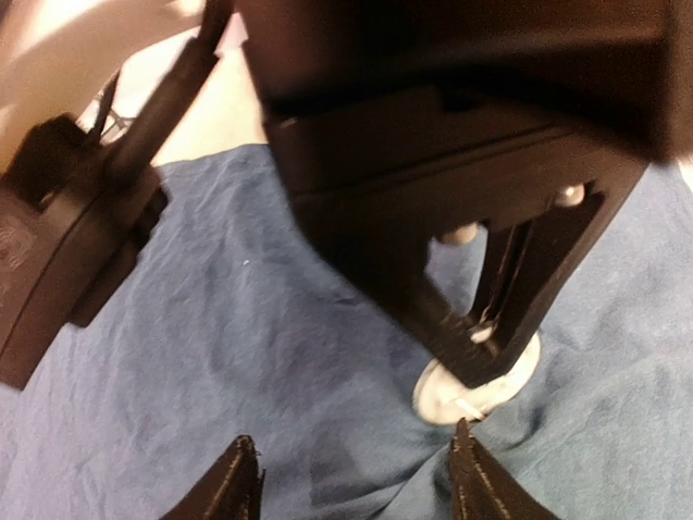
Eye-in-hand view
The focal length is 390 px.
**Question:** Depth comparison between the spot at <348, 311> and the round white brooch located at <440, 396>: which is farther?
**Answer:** The spot at <348, 311>.

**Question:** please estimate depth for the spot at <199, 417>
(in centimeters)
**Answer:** ~15.0cm.

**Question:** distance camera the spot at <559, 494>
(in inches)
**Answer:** ~3.8in.

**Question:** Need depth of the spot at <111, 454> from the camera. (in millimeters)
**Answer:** ~149mm.

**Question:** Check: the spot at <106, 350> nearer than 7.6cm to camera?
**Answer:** No.

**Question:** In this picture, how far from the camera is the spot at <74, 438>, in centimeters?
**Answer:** ~16.0cm.

